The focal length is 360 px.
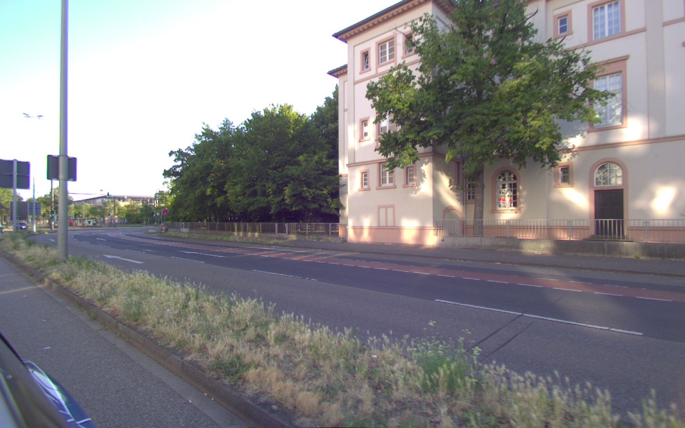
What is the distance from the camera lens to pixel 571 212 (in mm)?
17649

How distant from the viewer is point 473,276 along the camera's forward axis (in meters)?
9.65

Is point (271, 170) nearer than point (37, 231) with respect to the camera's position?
Yes

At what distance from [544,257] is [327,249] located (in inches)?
398

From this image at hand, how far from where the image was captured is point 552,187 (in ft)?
59.7

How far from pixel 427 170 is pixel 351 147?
5517 millimetres

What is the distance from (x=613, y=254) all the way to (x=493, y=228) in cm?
679

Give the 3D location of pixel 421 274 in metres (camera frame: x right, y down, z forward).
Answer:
(2.37, 1.68, 10.03)

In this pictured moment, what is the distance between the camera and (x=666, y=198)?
1524cm

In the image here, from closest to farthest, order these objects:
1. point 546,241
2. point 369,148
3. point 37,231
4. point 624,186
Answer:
point 546,241 < point 624,186 < point 369,148 < point 37,231

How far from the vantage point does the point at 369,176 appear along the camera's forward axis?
827 inches

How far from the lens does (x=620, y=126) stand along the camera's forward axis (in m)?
16.4

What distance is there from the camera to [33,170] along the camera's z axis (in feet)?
145

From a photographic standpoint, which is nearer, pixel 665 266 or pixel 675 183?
pixel 665 266

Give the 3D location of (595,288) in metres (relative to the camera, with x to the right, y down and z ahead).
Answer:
(5.75, 1.63, 7.92)

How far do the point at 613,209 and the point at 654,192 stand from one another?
1.61 m

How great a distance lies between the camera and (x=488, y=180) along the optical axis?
1996 centimetres

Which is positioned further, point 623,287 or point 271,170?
point 271,170

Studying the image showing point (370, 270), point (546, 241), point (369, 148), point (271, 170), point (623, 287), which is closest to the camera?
point (623, 287)

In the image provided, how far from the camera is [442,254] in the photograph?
15508 millimetres

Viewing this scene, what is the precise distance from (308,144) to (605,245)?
21208 millimetres

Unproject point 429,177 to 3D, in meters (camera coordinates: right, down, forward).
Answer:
(4.76, -1.79, 18.33)

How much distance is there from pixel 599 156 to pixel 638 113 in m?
2.24
